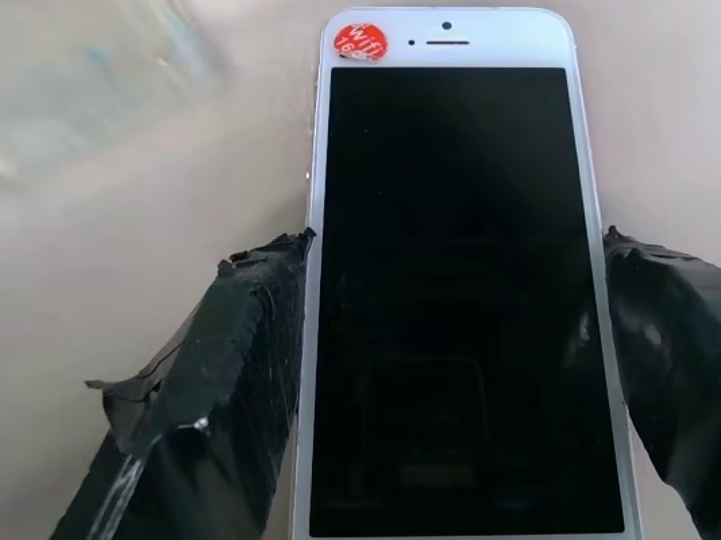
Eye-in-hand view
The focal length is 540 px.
(1) quick check: the small red sticker @ (362, 41) or the white smartphone @ (462, 411) closer to cam?
Solution: The white smartphone is closer to the camera.
(2) Does the width of the small red sticker @ (362, 41) exceed 3 centimetres?
Solution: no
